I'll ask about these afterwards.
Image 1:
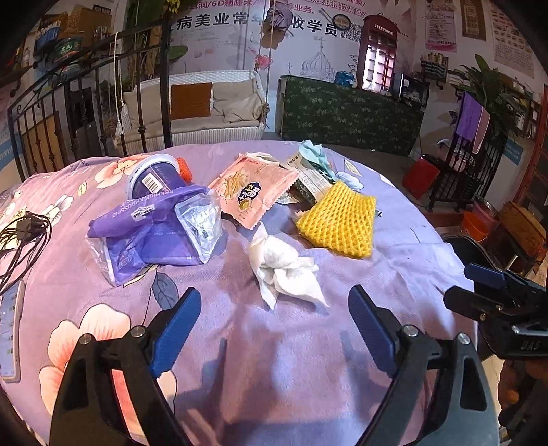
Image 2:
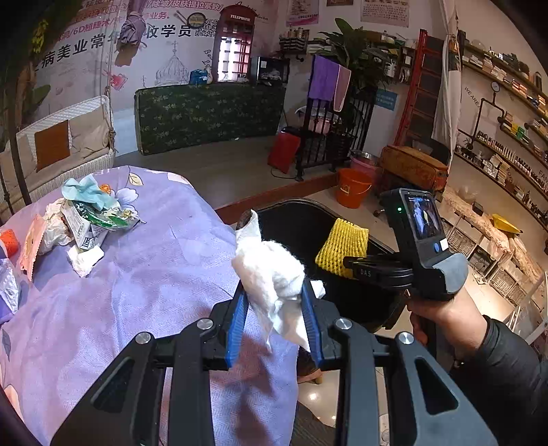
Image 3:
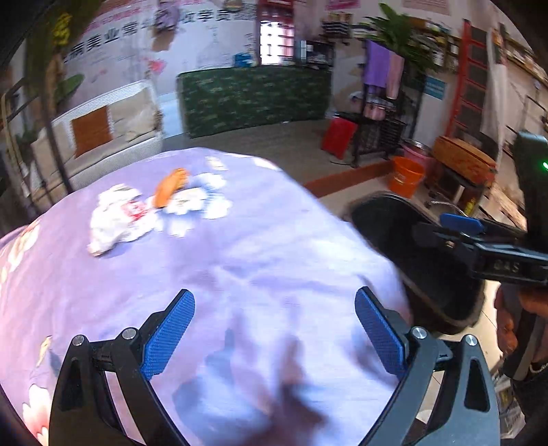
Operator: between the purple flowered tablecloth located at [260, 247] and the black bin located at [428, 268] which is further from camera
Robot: The black bin.
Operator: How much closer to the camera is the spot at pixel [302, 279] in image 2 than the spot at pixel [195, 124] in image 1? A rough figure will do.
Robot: 1.2 m.
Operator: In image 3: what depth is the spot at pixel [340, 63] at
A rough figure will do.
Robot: About 2.0 m.
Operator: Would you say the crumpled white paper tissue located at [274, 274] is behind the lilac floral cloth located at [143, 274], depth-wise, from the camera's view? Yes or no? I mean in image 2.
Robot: No.
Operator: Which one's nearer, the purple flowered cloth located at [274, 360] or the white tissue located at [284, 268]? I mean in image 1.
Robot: The purple flowered cloth.
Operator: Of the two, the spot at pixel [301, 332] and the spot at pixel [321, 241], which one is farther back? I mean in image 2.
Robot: The spot at pixel [321, 241].
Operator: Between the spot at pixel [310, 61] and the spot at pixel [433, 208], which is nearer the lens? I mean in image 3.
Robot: The spot at pixel [433, 208].
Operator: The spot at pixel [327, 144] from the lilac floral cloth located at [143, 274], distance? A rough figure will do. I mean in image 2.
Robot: About 1.8 m.
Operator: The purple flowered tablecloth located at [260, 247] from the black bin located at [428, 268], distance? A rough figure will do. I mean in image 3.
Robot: About 0.4 m.
